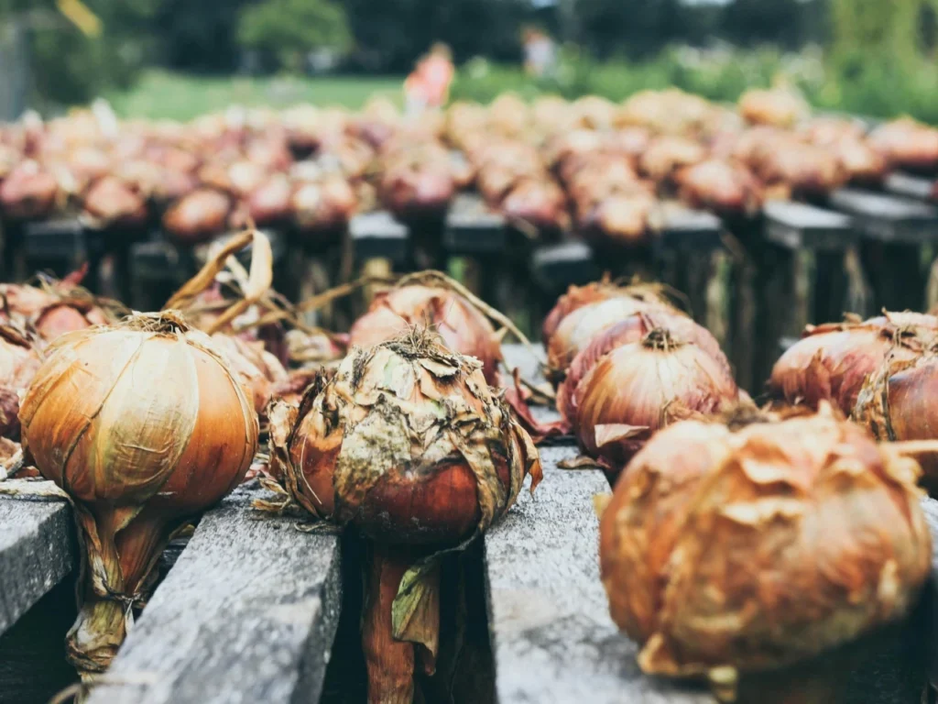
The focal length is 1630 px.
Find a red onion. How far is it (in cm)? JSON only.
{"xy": [646, 394], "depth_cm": 63.4}
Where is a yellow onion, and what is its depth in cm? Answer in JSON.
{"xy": [135, 453], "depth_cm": 57.7}
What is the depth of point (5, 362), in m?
0.657
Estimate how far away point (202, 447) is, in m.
0.587
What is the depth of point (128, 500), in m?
0.590
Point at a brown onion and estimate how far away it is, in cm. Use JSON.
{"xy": [759, 545], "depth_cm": 47.2}
